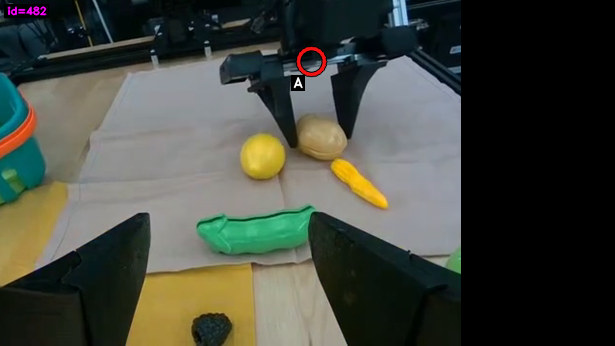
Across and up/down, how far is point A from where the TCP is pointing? Go 100 mm to the right and 57 mm up.
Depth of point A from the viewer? 305 mm or so.
